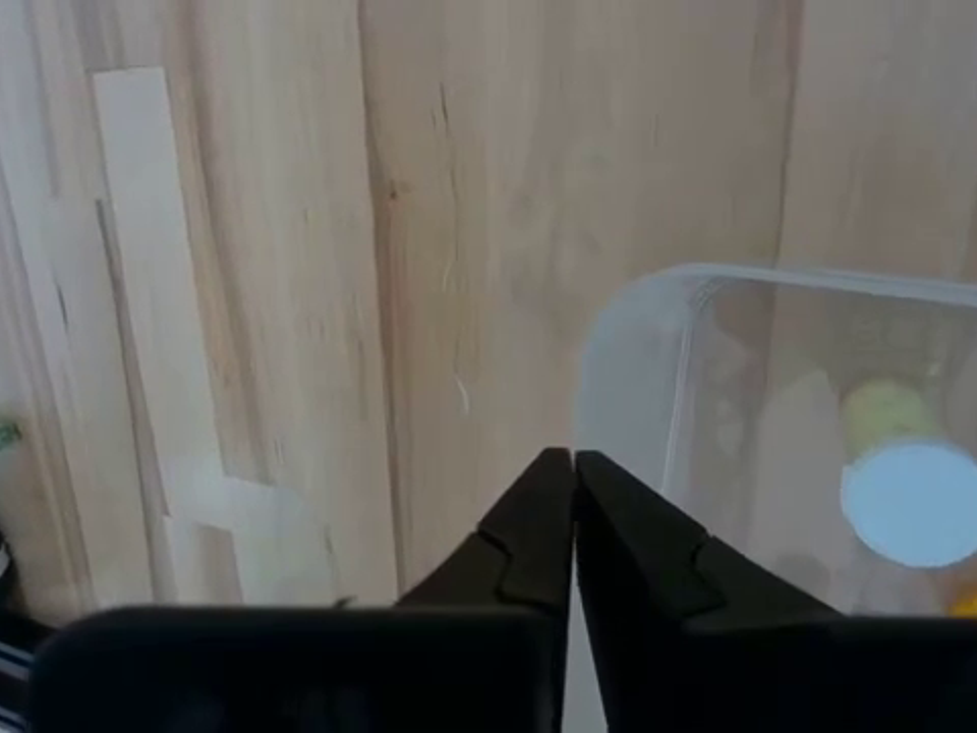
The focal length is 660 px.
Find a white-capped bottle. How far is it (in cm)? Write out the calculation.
Position in the image: (916, 505)
Edge pixels: (851, 525), (949, 442)
Apparent size = √((949 − 851)² + (525 − 442)²) = 128 px
True size ≈ 2.6 cm
Distance from the camera = focal length × true size ÷ apparent size = 660 × 2.6 ÷ 128 = 13.4 cm
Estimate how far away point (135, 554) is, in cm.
34.7
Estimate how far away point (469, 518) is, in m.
0.260
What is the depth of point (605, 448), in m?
0.230
